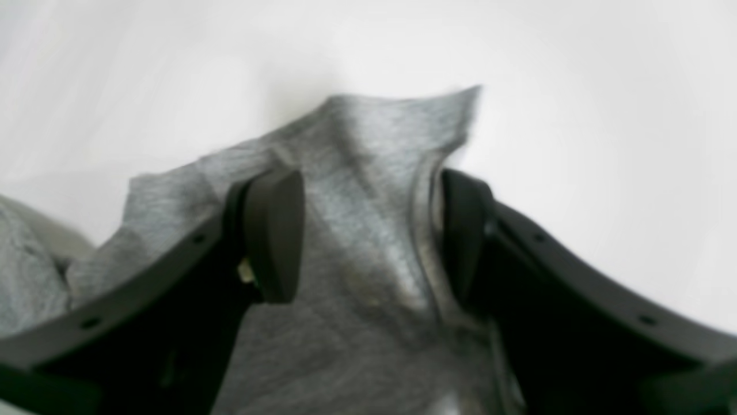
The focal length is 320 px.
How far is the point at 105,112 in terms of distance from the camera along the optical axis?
0.15 meters

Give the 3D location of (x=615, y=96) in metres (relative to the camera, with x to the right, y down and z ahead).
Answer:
(0.083, -0.038, 0.106)

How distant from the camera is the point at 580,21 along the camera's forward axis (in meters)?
0.11

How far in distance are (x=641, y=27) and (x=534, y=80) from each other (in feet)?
0.13

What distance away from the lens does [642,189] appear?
98mm

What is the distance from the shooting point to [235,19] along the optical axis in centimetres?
14.8

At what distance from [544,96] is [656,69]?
0.04 metres

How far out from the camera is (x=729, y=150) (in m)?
0.10

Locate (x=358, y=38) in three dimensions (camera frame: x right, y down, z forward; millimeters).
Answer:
(-4, -71, 131)

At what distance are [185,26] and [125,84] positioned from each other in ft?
0.13

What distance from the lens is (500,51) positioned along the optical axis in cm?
11.8

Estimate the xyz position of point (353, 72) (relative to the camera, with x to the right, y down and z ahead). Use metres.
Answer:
(-0.007, -0.055, 0.128)

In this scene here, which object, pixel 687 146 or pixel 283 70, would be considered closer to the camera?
pixel 687 146

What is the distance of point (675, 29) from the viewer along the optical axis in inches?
4.20

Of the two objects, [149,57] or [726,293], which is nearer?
[726,293]

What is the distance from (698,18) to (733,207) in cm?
6.7

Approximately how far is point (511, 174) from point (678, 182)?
1.92 inches

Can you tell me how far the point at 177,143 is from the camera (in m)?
0.14

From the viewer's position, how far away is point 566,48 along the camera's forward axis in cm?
11.3

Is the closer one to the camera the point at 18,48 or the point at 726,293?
the point at 726,293

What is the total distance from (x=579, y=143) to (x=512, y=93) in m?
0.03
